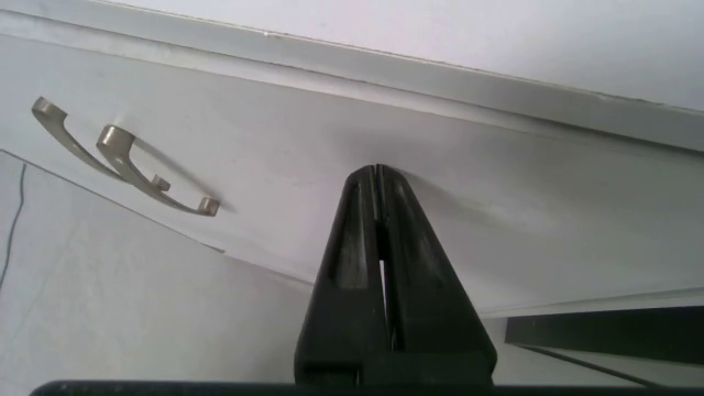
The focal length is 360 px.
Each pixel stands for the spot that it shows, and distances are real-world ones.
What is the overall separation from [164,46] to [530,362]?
1.018m

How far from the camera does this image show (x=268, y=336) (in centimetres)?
94.3

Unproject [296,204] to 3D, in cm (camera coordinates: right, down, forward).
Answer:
(-3.3, 0.5, 22.0)

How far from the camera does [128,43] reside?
0.122 metres

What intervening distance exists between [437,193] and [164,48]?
111 millimetres

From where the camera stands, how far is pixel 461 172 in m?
0.125

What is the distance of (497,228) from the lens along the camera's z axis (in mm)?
158

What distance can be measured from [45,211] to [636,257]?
1423 millimetres

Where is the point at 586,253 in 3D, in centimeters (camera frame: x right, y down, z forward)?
(10.0, 2.5, 15.2)

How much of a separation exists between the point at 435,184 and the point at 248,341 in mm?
943

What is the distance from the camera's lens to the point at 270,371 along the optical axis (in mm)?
921

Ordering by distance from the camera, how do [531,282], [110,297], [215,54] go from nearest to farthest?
[215,54], [531,282], [110,297]

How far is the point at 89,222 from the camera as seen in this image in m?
1.074

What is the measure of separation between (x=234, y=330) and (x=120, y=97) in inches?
36.09

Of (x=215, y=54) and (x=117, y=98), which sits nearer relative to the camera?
(x=215, y=54)

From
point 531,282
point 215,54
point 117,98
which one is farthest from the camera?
point 531,282

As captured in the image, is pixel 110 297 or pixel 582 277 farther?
pixel 110 297

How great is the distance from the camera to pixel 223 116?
0.469 ft

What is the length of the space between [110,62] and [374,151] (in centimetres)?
10.3

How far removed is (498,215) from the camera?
0.479ft

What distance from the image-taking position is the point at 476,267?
220 mm

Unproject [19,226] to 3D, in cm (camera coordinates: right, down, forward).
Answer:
(-101.5, 9.3, 109.1)

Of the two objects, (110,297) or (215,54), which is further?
(110,297)
